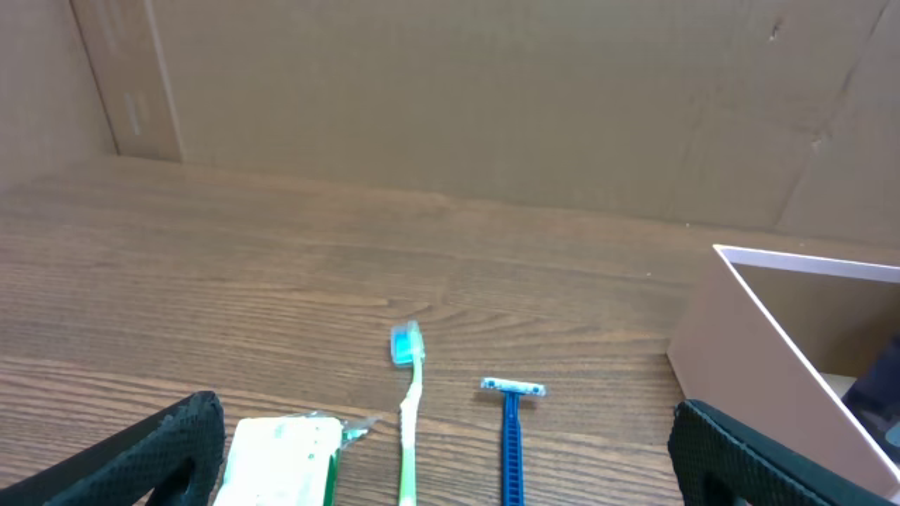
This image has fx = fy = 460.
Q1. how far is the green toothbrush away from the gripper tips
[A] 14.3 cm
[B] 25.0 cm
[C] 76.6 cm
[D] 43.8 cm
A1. [B] 25.0 cm

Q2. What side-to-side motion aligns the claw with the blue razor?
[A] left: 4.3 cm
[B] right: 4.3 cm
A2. [B] right: 4.3 cm

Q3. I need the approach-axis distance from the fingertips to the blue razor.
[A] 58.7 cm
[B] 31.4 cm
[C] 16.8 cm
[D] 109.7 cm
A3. [C] 16.8 cm

